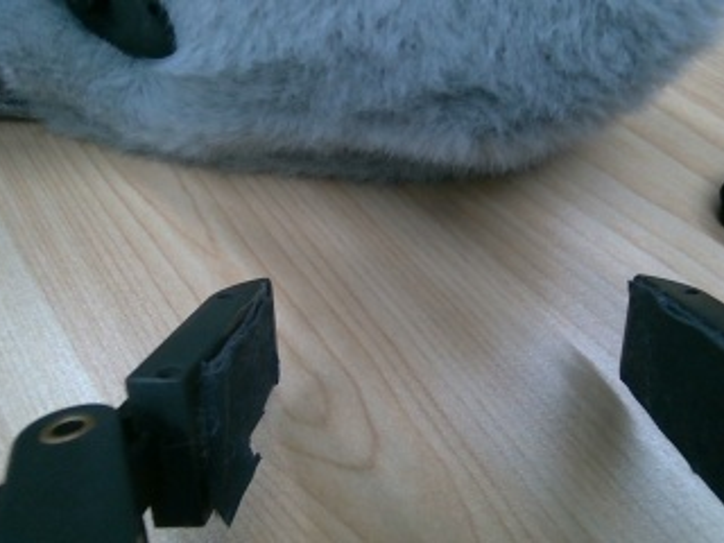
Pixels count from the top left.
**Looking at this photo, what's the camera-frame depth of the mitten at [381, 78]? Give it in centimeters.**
10.8

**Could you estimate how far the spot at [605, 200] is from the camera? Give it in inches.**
5.0

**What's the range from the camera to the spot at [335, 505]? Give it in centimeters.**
9.8

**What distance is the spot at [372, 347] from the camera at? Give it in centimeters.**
11.3

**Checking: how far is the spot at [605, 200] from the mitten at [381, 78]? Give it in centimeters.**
6.8

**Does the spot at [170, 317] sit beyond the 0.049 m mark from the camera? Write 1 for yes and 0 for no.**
1

